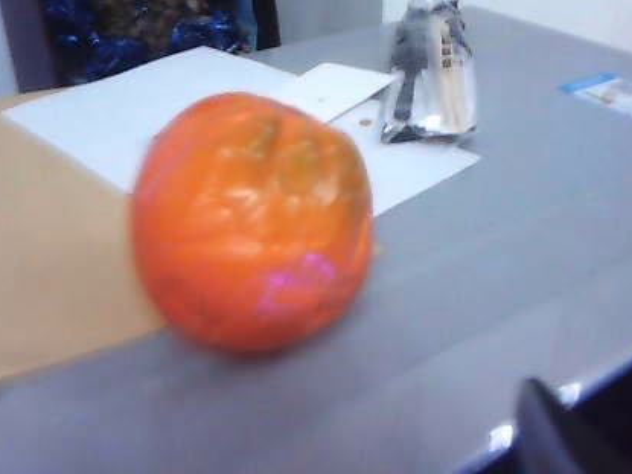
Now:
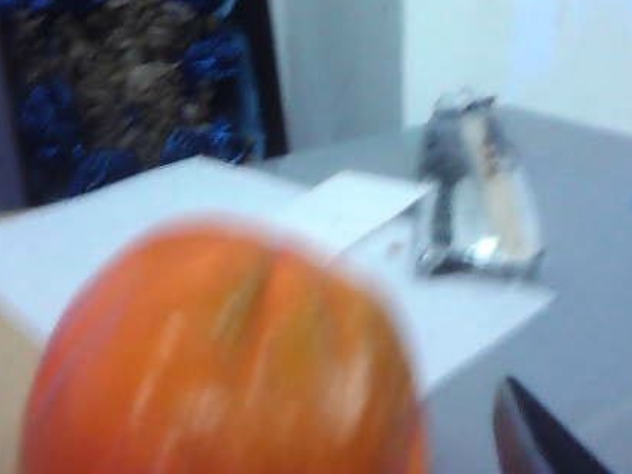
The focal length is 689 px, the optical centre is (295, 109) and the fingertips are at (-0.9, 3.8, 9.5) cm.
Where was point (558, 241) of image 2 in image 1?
[491, 119]
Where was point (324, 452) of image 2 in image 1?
[312, 222]
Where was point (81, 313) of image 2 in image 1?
[161, 146]
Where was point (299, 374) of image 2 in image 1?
[298, 179]
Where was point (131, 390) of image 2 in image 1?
[199, 189]
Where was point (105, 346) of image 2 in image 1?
[183, 169]
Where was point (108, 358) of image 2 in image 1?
[186, 176]
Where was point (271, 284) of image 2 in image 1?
[283, 129]
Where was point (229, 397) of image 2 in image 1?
[257, 192]
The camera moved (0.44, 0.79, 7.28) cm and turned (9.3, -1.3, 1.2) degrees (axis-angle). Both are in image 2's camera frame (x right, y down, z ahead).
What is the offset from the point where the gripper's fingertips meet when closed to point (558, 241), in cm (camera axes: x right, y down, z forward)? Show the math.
Same point in image 1: (491, 119)
Lens distortion: small
Corrected for the turn = (491, 119) rotated by (-9.3, 1.3, -1.2) degrees = (513, 228)
Disparity in x = 513 - 558 = -45 px
Pixels from centre = 513 - 295 = 218 px
Depth = (focal length * move right - pixels from centre * move ahead) / disparity = (689 * 0.44 - 218 * 7.28) / (-45) = (303.16 - 1587.04) / (-45) = -1283.88 / (-45) = 28.5 cm
Right of the camera = (x - centre x) * depth / focal length = (558 - 295) * 28.5 / 689 = 10.9 cm
Down from the camera = (y - centre y) * depth / focal length = (241 - 109) * 28.5 / 689 = 5.5 cm
Offset = (right, down, depth) - fingertips = (10.9, 5.5, 28.5) - (-0.9, 3.8, 9.5) = (11.8, 1.7, 19.0) cm
Is that point where the fingertips would close? no
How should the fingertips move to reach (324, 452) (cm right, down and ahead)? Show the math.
Same point in image 1: (312, 222)
Lens distortion: small
Corrected for the turn = (312, 222) rotated by (-9.3, 1.3, -1.2) degrees = (332, 341)
Disparity in y = 341 - 452 = -111 px
Pixels from centre = 341 - 109 = 232 px
Depth = (focal length * move down - pixels from centre * move ahead) / disparity = (689 * 0.79 - 232 * 7.28) / (-111) = (544.31 - 1688.96) / (-111) = -1144.65 / (-111) = 10.3 cm
Right of the camera = (x - centre x) * depth / focal length = (324 - 295) * 10.3 / 689 = 0.4 cm
Down from the camera = (y - centre y) * depth / focal length = (452 - 109) * 10.3 / 689 = 5.1 cm
Offset = (right, down, depth) - fingertips = (0.4, 5.1, 10.3) - (-0.9, 3.8, 9.5) = (1.3, 1.3, 0.8) cm
Is that point where the fingertips would close? maybe
